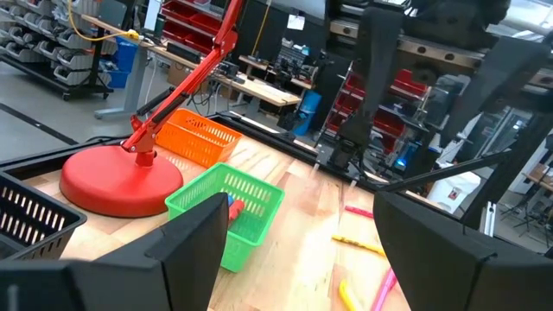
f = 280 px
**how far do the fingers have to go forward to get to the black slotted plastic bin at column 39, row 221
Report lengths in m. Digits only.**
0.117

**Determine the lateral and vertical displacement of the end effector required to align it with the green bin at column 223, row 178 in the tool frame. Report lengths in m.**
left 0.098, down 0.124

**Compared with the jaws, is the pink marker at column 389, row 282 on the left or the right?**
right

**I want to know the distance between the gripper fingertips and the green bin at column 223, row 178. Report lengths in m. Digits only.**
0.343

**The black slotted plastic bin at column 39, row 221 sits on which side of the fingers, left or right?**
left

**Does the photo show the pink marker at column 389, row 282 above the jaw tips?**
no

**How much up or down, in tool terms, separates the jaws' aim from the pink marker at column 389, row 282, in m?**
down 0.255

